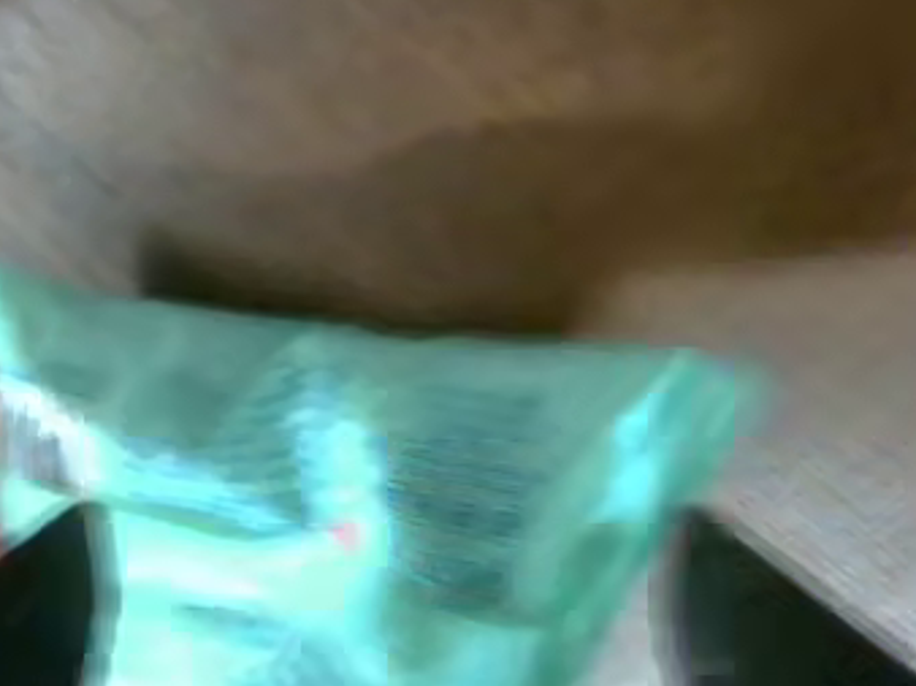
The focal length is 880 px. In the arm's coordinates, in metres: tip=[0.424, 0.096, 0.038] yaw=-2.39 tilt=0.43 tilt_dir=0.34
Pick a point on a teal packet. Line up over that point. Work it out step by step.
Teal packet: at (391, 500)
Spot straight below the gripper: (424, 485)
Gap right in the image ≈ -0.003 m
Gap up in the image ≈ -0.002 m
Image right, in the arm's axes = (cos(yaw), sin(yaw)) = (cos(-2.39), sin(-2.39)) = (-0.731, -0.683)
Image up, in the arm's axes = (-sin(yaw), cos(yaw)) = (0.683, -0.731)
Move = gap right * image right + gap up * image up = -0.003 * (-0.731, -0.683) + (-0.002) * (0.683, -0.731) = (0.001, 0.004) m
New position = tip + move = (0.424, 0.096) + (0.001, 0.004) = (0.425, 0.100) m
Length of the move = sqrt(0.001^2 + 0.004^2) = 0.004 m
Lined up already (within 0.02 m)? 0.004 < 0.02, so yes
